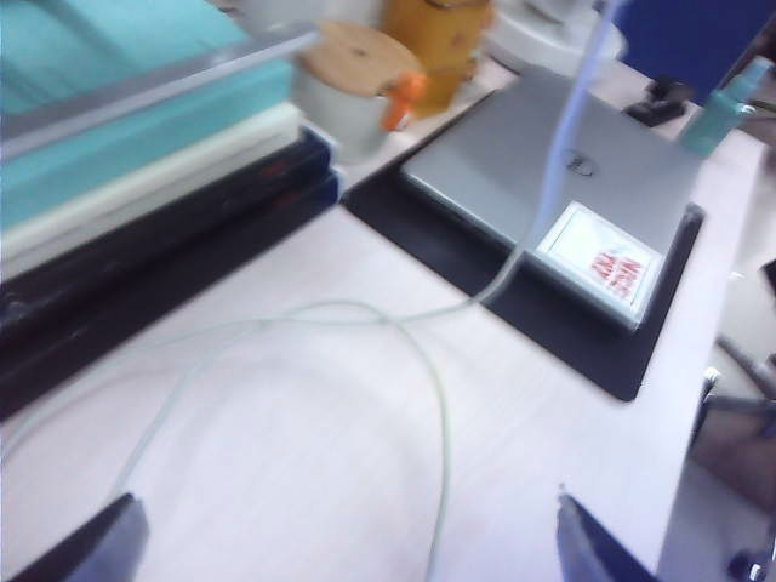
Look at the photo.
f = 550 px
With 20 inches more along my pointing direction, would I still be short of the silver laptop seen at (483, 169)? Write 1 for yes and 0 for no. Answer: 0
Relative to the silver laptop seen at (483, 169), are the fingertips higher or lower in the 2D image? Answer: lower
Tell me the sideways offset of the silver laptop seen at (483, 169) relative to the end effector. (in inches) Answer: 3.2 inches to the right
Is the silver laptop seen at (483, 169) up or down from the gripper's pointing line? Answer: down
